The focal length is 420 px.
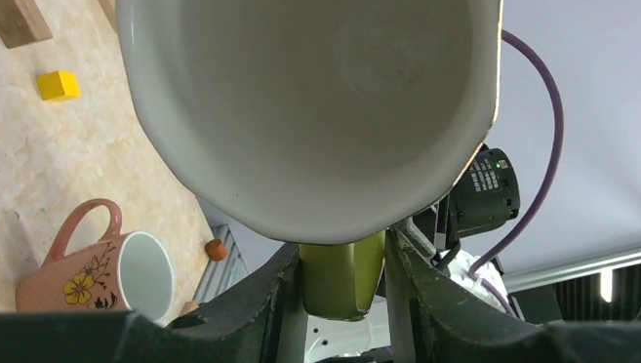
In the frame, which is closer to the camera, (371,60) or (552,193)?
(371,60)

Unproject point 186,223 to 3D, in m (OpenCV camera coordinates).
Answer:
(-0.217, 0.069, 0.702)

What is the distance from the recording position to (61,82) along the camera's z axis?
1.471ft

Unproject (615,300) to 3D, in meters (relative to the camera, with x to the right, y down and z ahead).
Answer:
(1.796, 0.722, 2.432)

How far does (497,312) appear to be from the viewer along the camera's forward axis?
75 millimetres

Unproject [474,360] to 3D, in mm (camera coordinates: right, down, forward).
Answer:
(18, 20, 47)

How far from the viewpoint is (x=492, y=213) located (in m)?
0.301

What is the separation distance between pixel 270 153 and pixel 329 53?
0.032 meters

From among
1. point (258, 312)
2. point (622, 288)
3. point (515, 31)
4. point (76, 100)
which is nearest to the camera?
point (258, 312)

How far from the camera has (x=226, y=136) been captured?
0.359 feet

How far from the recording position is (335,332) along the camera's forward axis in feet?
1.783

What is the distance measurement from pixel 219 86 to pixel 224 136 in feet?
0.043

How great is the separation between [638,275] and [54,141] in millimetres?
2861

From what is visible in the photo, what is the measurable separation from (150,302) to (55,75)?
10.04 inches

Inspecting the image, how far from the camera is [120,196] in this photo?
0.541 m

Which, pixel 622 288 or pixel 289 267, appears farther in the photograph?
pixel 622 288

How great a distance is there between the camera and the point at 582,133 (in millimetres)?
763

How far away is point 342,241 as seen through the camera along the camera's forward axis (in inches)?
3.86

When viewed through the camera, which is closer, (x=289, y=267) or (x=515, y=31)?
(x=289, y=267)

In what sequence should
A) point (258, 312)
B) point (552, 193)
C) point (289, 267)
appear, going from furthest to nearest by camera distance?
1. point (552, 193)
2. point (289, 267)
3. point (258, 312)

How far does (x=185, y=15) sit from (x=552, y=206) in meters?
0.904

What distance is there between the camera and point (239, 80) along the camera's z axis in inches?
4.41

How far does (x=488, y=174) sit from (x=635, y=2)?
604 mm
